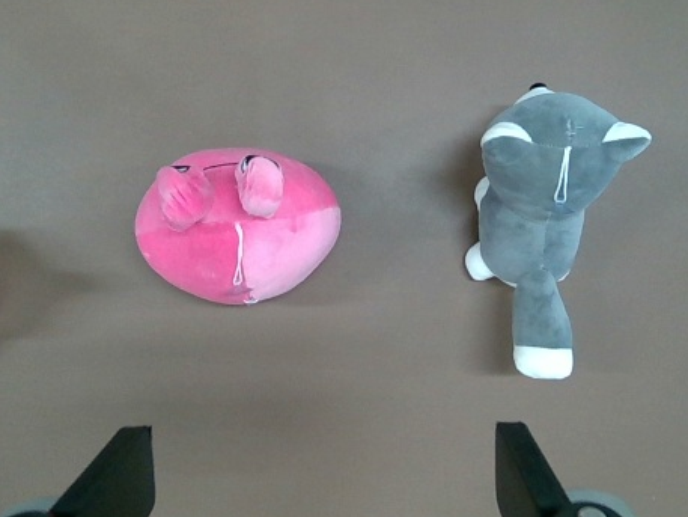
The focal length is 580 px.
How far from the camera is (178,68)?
63.4 centimetres

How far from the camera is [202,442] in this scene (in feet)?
2.133

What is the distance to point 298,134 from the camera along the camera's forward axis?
2.076 ft

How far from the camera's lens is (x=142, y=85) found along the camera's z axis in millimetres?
636

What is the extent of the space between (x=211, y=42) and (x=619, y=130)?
429 mm

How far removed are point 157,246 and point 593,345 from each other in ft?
1.519

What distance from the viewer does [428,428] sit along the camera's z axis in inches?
25.24

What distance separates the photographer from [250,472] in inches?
25.57

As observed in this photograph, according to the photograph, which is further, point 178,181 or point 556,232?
point 556,232

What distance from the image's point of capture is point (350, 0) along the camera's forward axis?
0.624 m

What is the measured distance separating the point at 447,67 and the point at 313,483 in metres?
0.476

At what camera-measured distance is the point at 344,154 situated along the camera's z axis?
63.2cm

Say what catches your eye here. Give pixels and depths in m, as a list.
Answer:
- pink toy (240, 228): 0.485 m

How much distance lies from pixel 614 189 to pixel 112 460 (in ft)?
2.008

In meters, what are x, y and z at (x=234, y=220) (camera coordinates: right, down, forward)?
(-0.090, -0.032, 0.483)

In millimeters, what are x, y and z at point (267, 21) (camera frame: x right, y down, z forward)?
(-84, -260, 629)
